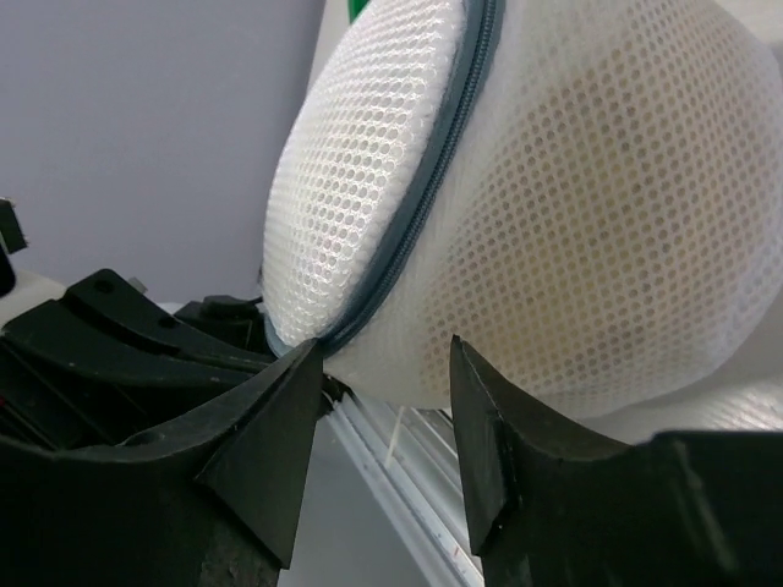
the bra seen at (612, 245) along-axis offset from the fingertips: 0.8 in
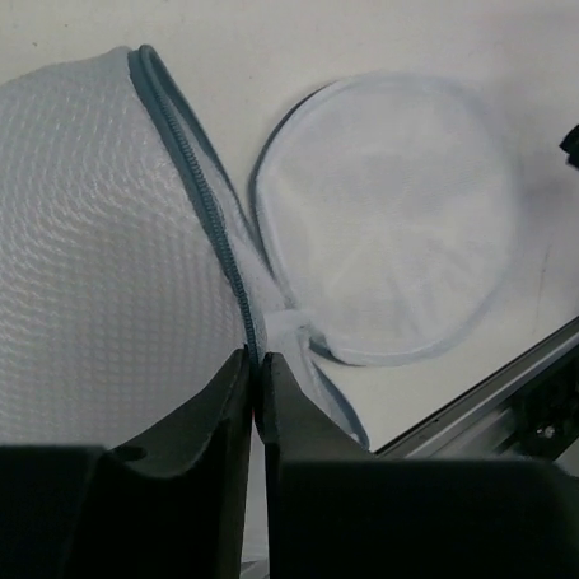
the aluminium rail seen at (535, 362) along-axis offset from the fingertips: 5.9 in
